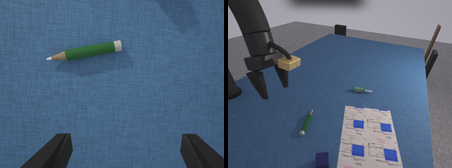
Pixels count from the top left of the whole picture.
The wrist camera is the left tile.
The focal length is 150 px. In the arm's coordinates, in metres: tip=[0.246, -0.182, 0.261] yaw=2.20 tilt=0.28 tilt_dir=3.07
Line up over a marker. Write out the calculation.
Marker: pixel (88, 51)
Going straight down, the gripper lands at: (108, 90)
Offset right in the image ≈ -0.033 m
Offset up in the image ≈ 0.072 m
Image right, in the arm's axes = (cos(yaw), sin(yaw)) = (cos(2.20), sin(2.20)) = (-0.589, 0.808)
Image up, in the arm's axes = (-sin(yaw), cos(yaw)) = (-0.808, -0.589)
Move = offset right · image right + offset up · image up = -0.033 · (-0.589, 0.808) + 0.072 · (-0.808, -0.589) = (-0.039, -0.069) m
New position = tip + move = (0.246, -0.182) + (-0.039, -0.069) = (0.207, -0.251) m
Distance to move = √((-0.039)² + (-0.069)²) = 0.079 m
Lined up to begin with (within 0.02 m)? 0.079 ≥ 0.02, so no
